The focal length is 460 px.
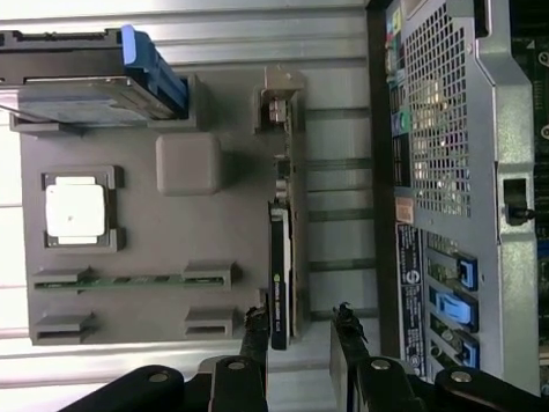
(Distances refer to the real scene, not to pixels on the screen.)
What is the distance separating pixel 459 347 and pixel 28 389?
331mm

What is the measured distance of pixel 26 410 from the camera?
37.0 cm

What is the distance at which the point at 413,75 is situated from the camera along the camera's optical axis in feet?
0.948

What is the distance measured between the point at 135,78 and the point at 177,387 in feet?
0.490

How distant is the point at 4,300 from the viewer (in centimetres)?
36.2

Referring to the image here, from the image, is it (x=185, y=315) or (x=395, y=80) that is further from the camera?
(x=185, y=315)

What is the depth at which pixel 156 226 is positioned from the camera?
0.352 m

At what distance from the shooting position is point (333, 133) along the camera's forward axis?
14.02 inches

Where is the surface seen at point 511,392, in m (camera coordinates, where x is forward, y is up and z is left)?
(0.096, -0.039, -0.050)

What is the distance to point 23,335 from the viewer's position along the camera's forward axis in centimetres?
36.5

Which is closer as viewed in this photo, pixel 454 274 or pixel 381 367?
pixel 381 367

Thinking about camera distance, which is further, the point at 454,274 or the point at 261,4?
the point at 261,4

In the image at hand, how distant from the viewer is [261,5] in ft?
1.144

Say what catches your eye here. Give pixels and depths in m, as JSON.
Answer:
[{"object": "gpu", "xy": [279, 270], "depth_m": 0.280}]

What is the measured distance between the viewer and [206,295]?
357mm

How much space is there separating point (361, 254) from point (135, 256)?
176 millimetres

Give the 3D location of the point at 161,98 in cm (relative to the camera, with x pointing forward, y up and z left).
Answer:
(24.9, 5.9, 6.2)

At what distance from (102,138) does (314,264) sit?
0.191 m
